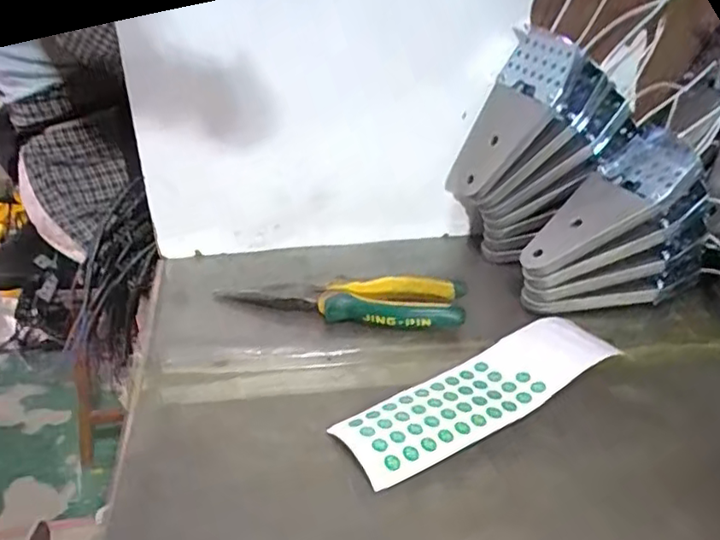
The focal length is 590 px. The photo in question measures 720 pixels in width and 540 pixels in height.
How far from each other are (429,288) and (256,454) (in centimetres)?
19.2

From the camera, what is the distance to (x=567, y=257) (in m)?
0.452

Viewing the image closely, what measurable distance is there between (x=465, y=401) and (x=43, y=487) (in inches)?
49.19

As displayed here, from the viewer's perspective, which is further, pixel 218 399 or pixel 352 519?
pixel 218 399

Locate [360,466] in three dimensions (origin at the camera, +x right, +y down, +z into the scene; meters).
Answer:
(0.000, 0.115, 0.346)

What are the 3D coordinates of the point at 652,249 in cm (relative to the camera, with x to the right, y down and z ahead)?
(21.7, -1.6, 45.2)

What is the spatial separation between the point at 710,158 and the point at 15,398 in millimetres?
1627

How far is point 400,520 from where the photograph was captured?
31.9 centimetres

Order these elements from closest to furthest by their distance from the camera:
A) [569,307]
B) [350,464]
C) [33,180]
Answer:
[350,464] < [569,307] < [33,180]

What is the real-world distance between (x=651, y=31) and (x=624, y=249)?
0.192 meters

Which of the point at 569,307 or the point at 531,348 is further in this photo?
the point at 569,307

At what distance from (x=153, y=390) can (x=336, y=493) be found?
14.5 centimetres

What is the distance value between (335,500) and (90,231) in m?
0.830

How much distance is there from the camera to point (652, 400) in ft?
1.288

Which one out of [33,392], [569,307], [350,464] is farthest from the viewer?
[33,392]

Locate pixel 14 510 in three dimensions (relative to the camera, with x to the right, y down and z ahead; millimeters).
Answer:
(-738, 513, 1226)

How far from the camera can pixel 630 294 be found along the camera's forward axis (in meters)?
0.474

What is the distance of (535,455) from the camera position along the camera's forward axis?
1.156ft

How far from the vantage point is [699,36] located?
0.514 m

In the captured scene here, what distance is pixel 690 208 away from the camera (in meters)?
0.440

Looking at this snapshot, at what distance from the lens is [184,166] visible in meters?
0.488

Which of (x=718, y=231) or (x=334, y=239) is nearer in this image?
(x=718, y=231)

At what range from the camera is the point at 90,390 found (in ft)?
4.846
